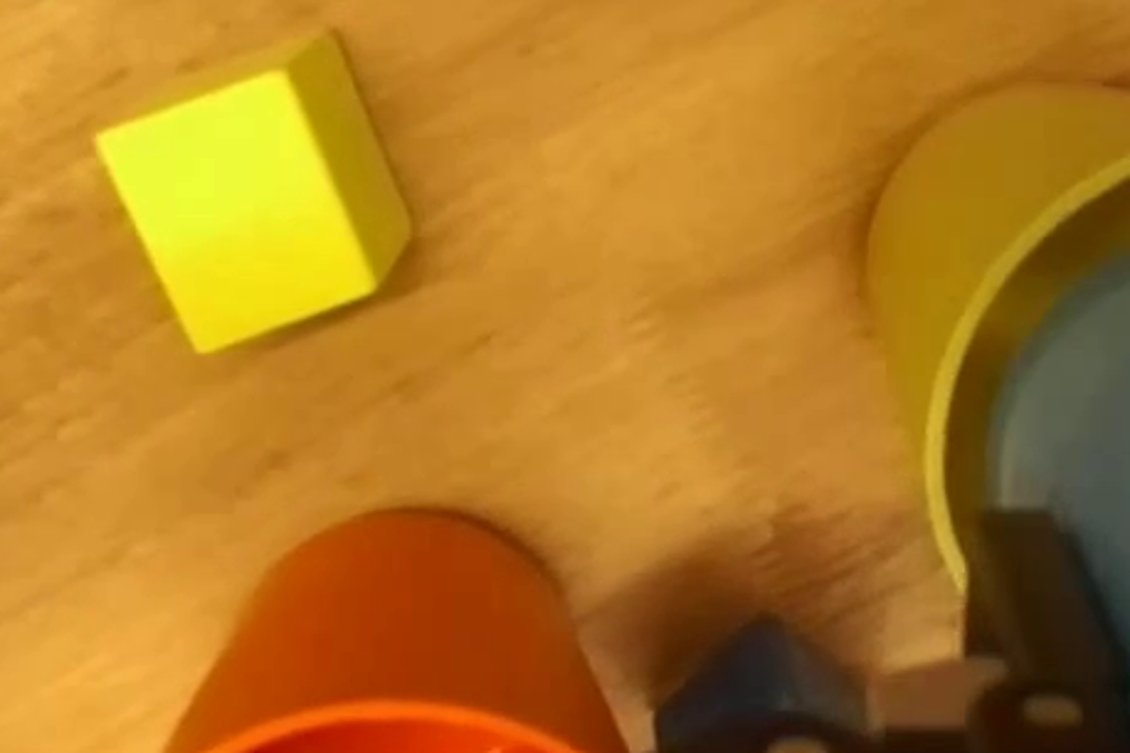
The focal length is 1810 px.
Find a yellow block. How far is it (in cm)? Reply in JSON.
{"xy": [250, 171], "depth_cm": 25.0}
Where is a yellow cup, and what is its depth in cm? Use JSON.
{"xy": [1052, 176], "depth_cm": 21.9}
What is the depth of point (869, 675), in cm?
32.8
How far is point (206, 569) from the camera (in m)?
0.301
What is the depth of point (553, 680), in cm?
24.8
